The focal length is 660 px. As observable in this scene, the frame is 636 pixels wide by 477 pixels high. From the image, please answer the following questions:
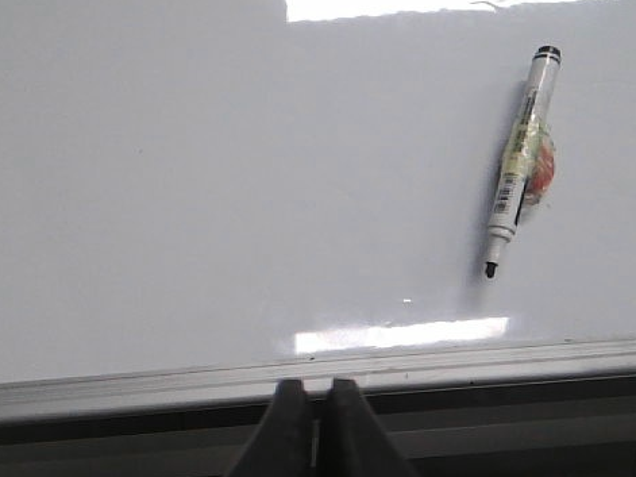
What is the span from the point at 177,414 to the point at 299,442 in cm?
26.6

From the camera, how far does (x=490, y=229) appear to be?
349 millimetres

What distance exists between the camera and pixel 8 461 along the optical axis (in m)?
0.34

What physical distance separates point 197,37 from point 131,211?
0.355 ft

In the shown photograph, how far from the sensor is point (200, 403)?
330mm

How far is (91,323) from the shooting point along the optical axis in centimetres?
33.9

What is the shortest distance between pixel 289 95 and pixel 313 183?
0.05 m

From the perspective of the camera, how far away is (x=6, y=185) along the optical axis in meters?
0.35

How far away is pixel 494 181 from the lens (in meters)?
0.37

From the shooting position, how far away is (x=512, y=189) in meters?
0.35

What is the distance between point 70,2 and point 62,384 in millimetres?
213

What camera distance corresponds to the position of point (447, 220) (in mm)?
366

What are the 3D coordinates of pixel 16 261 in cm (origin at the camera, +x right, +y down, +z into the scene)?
(-15.4, 1.2, 34.2)

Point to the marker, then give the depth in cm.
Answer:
(519,164), 35.1 cm

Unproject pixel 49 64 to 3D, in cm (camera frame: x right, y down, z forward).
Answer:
(-14.8, -9.6, 37.0)

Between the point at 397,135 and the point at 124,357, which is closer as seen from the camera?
the point at 124,357

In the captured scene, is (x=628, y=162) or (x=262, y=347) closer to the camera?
(x=262, y=347)
